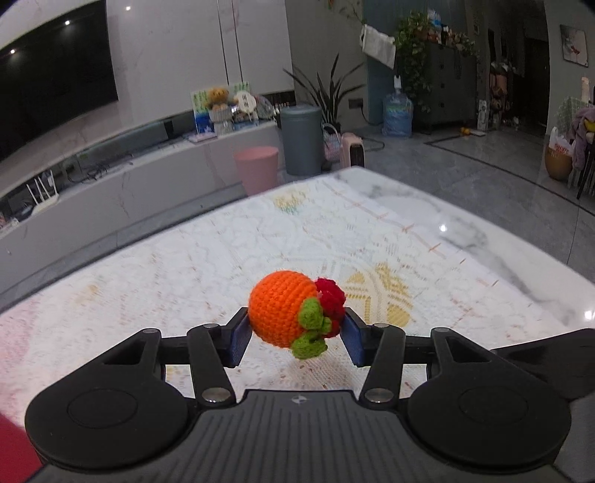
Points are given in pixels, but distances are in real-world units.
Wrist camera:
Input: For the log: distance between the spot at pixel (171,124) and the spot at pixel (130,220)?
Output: 62.8cm or so.
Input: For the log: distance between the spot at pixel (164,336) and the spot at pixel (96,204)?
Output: 134.0cm or so.
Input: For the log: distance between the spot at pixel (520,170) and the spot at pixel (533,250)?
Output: 200.0cm or so.
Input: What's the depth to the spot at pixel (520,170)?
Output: I'd estimate 154.7cm.
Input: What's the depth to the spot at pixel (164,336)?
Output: That's 22.0cm.
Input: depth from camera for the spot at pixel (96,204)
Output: It's roughly 115.0cm from the lens.
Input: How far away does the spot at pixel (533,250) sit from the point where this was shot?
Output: About 26.4cm.
